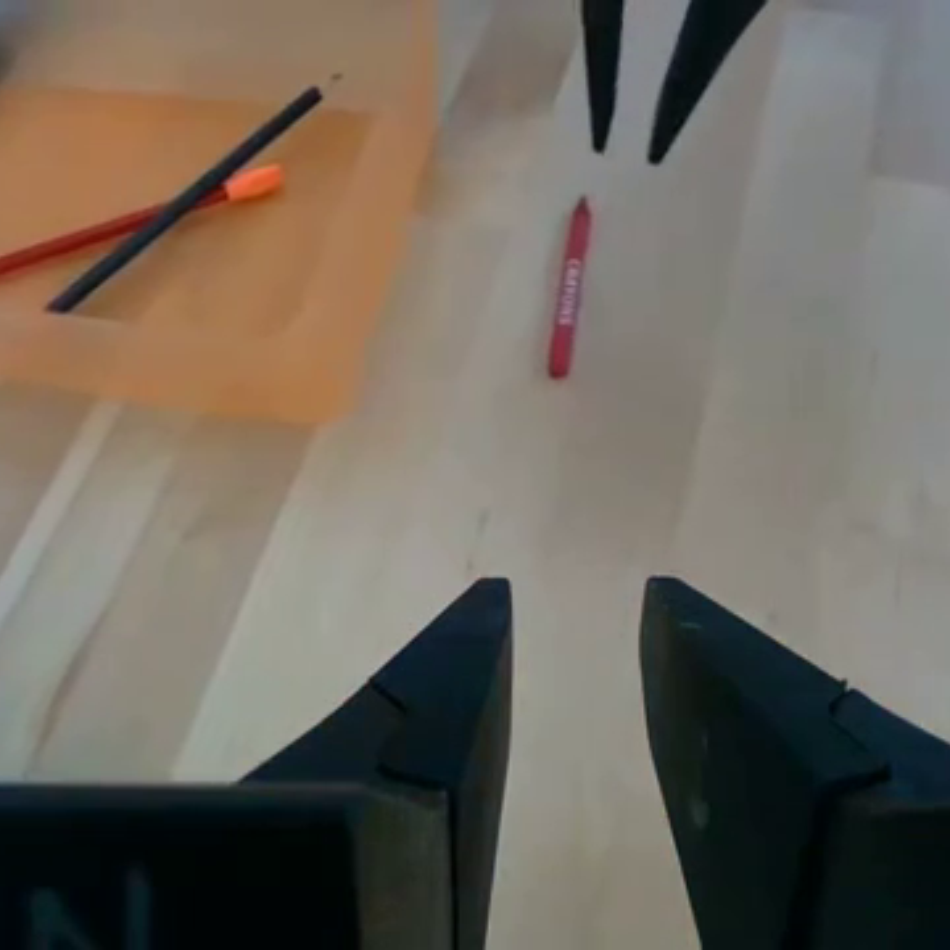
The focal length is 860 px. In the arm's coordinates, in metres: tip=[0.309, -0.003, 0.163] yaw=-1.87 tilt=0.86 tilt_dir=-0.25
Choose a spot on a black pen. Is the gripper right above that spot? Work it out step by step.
Black pen: at (188, 196)
Where the gripper would land: (568, 823)
Offset right in the picture ≈ -0.158 m
Offset up in the picture ≈ 0.257 m
Picture right, in the arm's axes = (cos(yaw), sin(yaw)) = (cos(-1.87), sin(-1.87)) = (-0.295, -0.956)
Picture up, in the arm's axes = (-sin(yaw), cos(yaw)) = (0.956, -0.295)
Move = offset right · picture right + offset up · picture up = -0.158 · (-0.295, -0.956) + 0.257 · (0.956, -0.295) = (0.292, 0.075) m
New position = tip + move = (0.309, -0.003) + (0.292, 0.075) = (0.601, 0.072) m
Distance to move = √(0.292² + 0.075²) = 0.301 m
Lined up (within 0.02 m)? 0.301 ≥ 0.02, so no
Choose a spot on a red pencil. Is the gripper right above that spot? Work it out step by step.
Red pencil: at (80, 238)
Where the gripper would land: (568, 823)
Offset right in the picture ≈ -0.206 m
Offset up in the picture ≈ 0.241 m
Picture right, in the arm's axes = (cos(yaw), sin(yaw)) = (cos(-1.87), sin(-1.87)) = (-0.295, -0.956)
Picture up, in the arm's axes = (-sin(yaw), cos(yaw)) = (0.956, -0.295)
Move = offset right · picture right + offset up · picture up = -0.206 · (-0.295, -0.956) + 0.241 · (0.956, -0.295) = (0.291, 0.126) m
New position = tip + move = (0.309, -0.003) + (0.291, 0.126) = (0.600, 0.123) m
Distance to move = √(0.291² + 0.126²) = 0.317 m
Lined up (within 0.02 m)? 0.317 ≥ 0.02, so no
